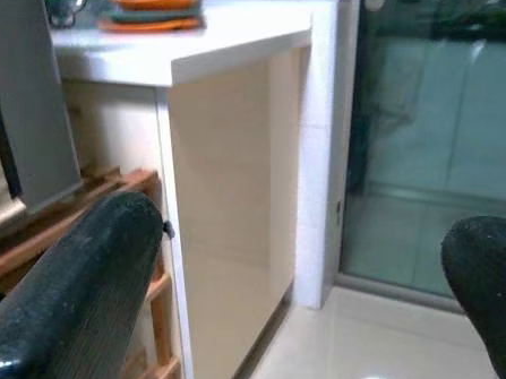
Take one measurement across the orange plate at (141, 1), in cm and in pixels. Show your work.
Physical size: about 16.3 cm
Edges: (112, 1), (197, 1)
Apparent size = 197 - 112 = 85 px
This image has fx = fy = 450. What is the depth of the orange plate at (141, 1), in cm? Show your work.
Distance from the camera = focal length * physical size / apparent size = 450 * 16.3 / 85 = 86.3 cm
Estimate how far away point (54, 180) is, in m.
0.511
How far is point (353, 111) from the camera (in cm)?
115.5
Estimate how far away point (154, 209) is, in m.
0.100
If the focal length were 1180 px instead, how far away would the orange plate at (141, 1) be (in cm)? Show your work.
Distance from the camera = focal length * physical size / apparent size = 1180 * 16.3 / 85 = 226.3 cm
